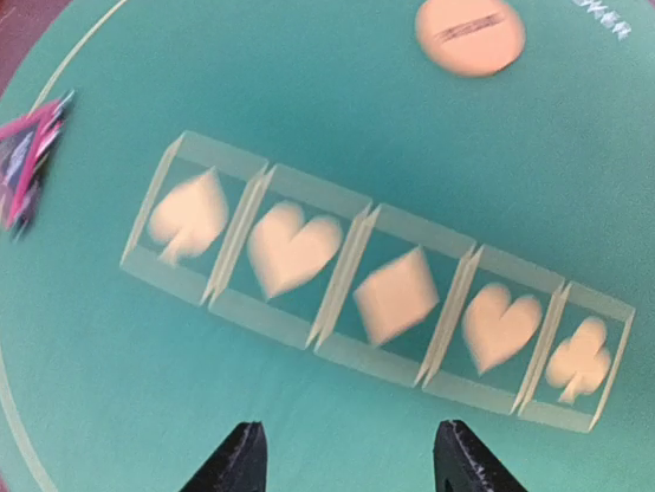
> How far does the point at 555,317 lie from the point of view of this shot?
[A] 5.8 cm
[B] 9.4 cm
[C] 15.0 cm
[C]
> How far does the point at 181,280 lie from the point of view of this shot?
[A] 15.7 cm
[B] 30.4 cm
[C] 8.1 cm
[A]
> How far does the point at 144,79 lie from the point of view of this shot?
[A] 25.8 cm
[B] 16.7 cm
[B]
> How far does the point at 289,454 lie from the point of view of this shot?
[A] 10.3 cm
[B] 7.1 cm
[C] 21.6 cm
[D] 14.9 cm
[D]
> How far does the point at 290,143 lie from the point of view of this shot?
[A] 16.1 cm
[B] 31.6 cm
[A]
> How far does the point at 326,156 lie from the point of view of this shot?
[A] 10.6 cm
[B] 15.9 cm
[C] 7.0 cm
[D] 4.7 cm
[B]
